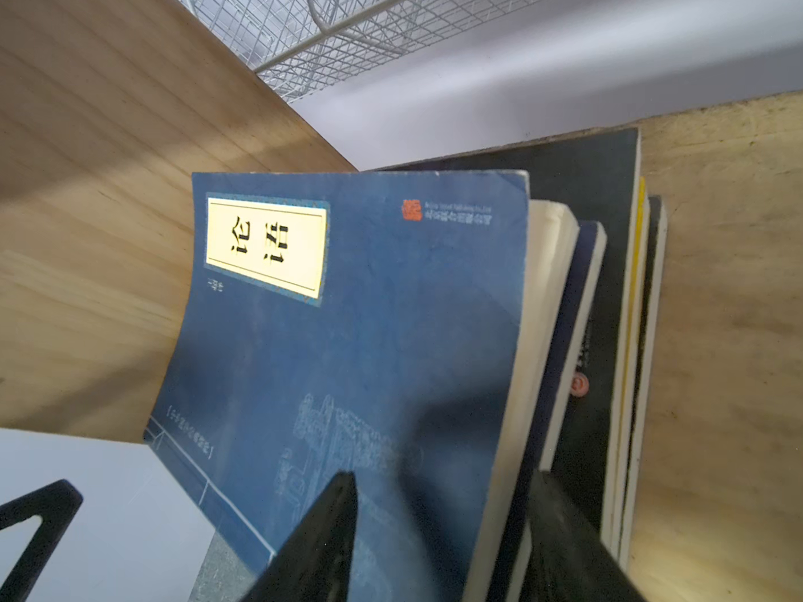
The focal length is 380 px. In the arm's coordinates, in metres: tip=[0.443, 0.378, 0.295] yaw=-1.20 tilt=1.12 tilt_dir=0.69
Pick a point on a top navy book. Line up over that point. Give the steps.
Top navy book: pixel (350, 324)
Where the gripper would land: (436, 487)
Offset right in the image: about -0.025 m
Offset up in the image: about 0.043 m
Image right, in the arm's axes = (cos(yaw), sin(yaw)) = (cos(-1.20), sin(-1.20)) = (0.362, -0.932)
Image up, in the arm's axes = (-sin(yaw), cos(yaw)) = (0.932, 0.362)
Move = offset right * image right + offset up * image up = -0.025 * (0.362, -0.932) + 0.043 * (0.932, 0.362) = (0.031, 0.039) m
Goal = tip + move = (0.443, 0.378) + (0.031, 0.039) = (0.474, 0.417) m
Length of the move = sqrt(0.031^2 + 0.039^2) = 0.050 m
Lined up before moving (within 0.02 m)? 0.050 >= 0.02, so no
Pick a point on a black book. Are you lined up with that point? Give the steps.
Black book: pixel (598, 206)
Where the gripper would land: (436, 487)
Offset right in the image: about 0.050 m
Offset up in the image: about 0.076 m
Image right, in the arm's axes = (cos(yaw), sin(yaw)) = (cos(-1.20), sin(-1.20)) = (0.362, -0.932)
Image up, in the arm's axes = (-sin(yaw), cos(yaw)) = (0.932, 0.362)
Move = offset right * image right + offset up * image up = 0.050 * (0.362, -0.932) + 0.076 * (0.932, 0.362) = (0.089, -0.019) m
Goal = tip + move = (0.443, 0.378) + (0.089, -0.019) = (0.532, 0.359) m
Length of the move = sqrt(0.089^2 + (-0.019)^2) = 0.091 m
Lined up (within 0.02 m)? 0.091 >= 0.02, so no
